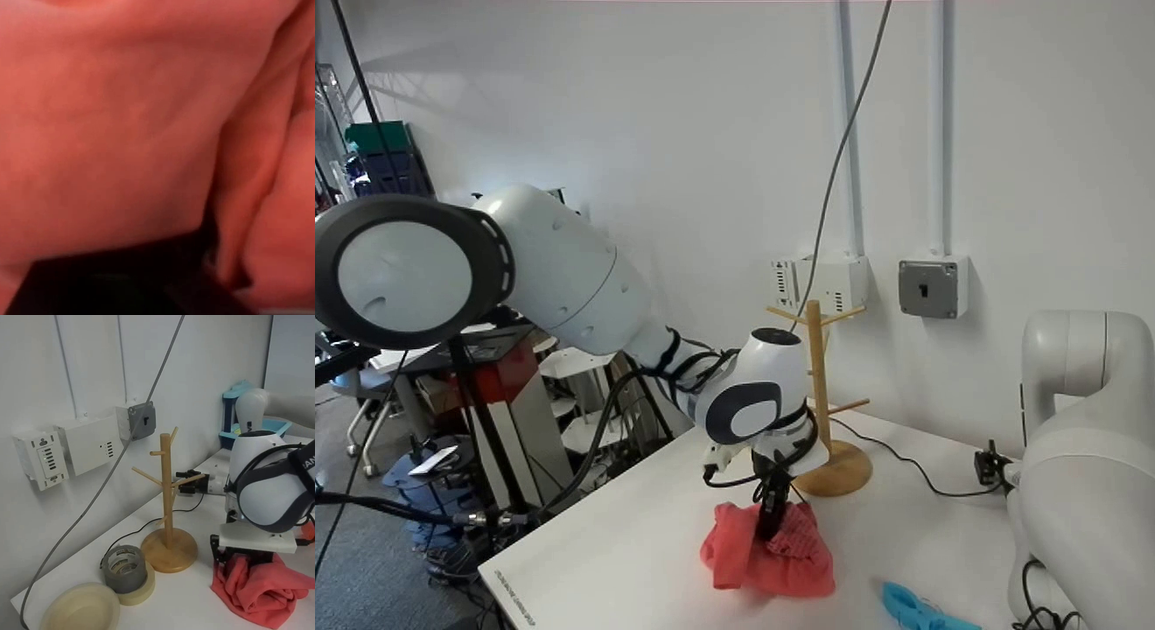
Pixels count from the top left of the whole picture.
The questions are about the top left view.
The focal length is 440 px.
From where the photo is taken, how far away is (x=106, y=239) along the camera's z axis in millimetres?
106

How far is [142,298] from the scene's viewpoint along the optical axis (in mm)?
105

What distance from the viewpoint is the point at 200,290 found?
95 mm

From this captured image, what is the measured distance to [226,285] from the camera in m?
0.10

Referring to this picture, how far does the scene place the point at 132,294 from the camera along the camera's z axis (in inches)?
4.09

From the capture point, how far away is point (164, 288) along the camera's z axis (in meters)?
0.10

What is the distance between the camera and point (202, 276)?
0.10 metres

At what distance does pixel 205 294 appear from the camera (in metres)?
0.09
